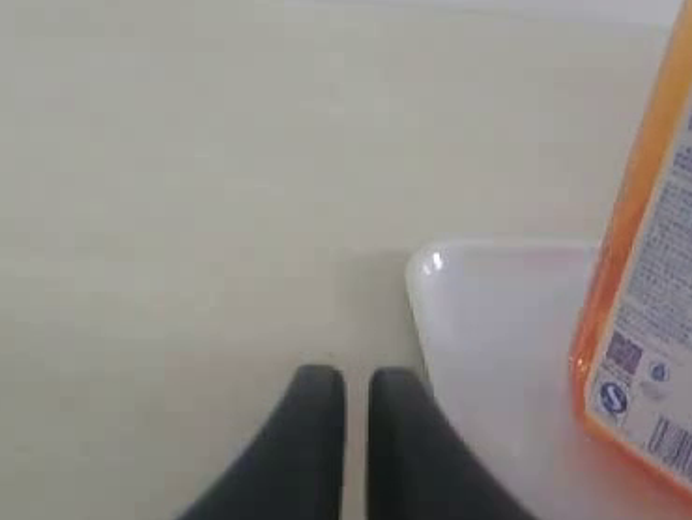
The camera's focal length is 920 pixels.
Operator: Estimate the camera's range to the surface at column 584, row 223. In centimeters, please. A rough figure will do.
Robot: 46 centimetres
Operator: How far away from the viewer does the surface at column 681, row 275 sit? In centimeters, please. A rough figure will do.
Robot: 25 centimetres
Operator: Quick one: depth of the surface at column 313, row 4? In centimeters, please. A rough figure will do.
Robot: 65 centimetres
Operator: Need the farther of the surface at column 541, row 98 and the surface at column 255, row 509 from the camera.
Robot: The surface at column 541, row 98
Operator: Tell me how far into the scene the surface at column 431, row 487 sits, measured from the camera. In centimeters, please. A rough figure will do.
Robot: 9 centimetres
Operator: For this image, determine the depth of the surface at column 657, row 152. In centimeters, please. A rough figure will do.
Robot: 25 centimetres
